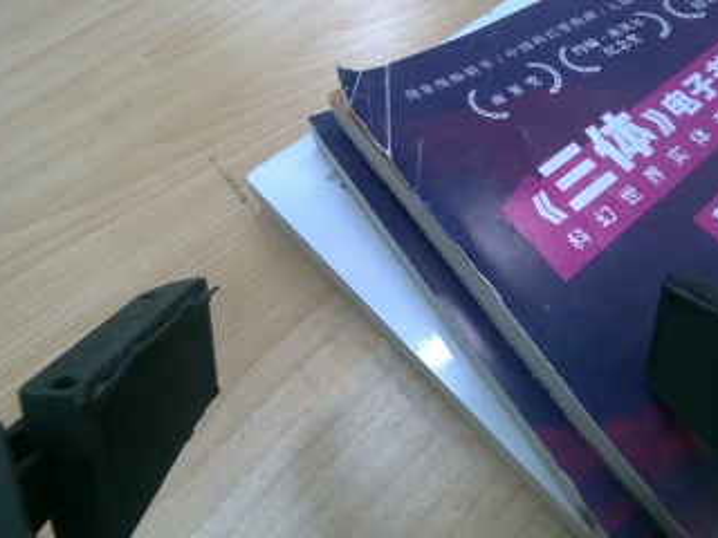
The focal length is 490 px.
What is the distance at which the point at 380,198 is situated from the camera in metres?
0.134

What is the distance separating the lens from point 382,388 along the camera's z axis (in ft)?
0.448

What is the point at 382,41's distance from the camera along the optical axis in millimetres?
211

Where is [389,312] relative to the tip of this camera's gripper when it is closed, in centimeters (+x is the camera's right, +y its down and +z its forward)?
(-0.7, 0.4, 1.5)

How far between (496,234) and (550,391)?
1.47 inches

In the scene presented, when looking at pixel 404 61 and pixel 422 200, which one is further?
pixel 404 61

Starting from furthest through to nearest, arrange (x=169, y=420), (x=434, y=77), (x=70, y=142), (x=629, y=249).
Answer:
(x=70, y=142)
(x=434, y=77)
(x=629, y=249)
(x=169, y=420)

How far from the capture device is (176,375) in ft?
0.260

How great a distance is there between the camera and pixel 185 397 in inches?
3.26

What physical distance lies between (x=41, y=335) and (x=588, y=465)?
6.50 inches

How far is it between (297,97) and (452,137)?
0.307 ft

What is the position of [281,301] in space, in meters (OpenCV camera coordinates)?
(-0.024, 0.010, 0.155)

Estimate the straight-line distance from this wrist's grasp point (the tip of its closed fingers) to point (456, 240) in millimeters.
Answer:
16

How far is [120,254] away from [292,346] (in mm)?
75

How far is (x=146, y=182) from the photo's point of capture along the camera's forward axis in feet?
0.621

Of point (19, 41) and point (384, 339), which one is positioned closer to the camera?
point (384, 339)

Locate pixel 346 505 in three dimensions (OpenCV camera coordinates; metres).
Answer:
(-0.003, 0.060, 0.124)

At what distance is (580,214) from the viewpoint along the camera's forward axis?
0.379ft

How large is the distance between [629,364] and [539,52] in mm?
97

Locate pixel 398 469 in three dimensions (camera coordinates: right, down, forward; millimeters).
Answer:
(10, 52, 126)

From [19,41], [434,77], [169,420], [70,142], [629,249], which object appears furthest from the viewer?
[19,41]

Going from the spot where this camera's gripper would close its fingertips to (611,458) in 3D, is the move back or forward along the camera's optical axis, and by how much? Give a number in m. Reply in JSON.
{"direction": "back", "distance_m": 0.021}

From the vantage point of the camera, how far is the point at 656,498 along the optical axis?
0.281ft

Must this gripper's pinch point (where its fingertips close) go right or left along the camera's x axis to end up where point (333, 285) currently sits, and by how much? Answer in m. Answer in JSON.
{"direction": "left", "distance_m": 0.023}

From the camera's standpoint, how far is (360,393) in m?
0.137

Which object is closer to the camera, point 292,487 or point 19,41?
point 292,487

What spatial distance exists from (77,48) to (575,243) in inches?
9.75
